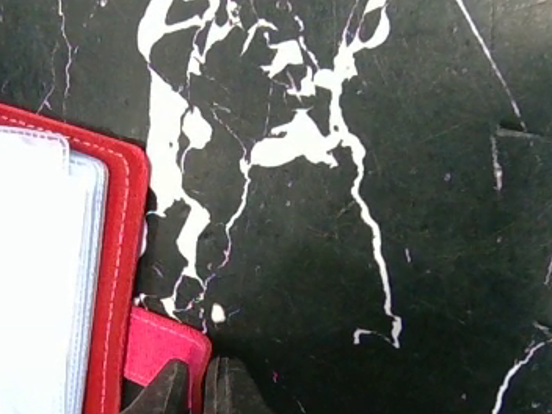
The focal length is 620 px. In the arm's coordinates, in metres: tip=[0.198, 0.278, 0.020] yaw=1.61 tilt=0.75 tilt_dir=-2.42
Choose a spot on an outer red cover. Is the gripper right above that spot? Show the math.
Outer red cover: at (126, 160)
Where the gripper would land: (213, 361)
Gap right in the image: about -0.020 m
Gap up in the image: about 0.048 m
Image right, in the arm's axes = (cos(yaw), sin(yaw)) = (cos(1.61), sin(1.61)) = (-0.039, 0.999)
Image up, in the arm's axes = (-sin(yaw), cos(yaw)) = (-0.999, -0.039)
Move = gap right * image right + gap up * image up = -0.020 * (-0.039, 0.999) + 0.048 * (-0.999, -0.039) = (-0.047, -0.022) m
Target = tip + move = (0.198, 0.278) + (-0.047, -0.022) = (0.151, 0.256) m
Length of the move = sqrt((-0.047)^2 + (-0.022)^2) = 0.052 m
Lined up (within 0.02 m)? 0.052 >= 0.02, so no
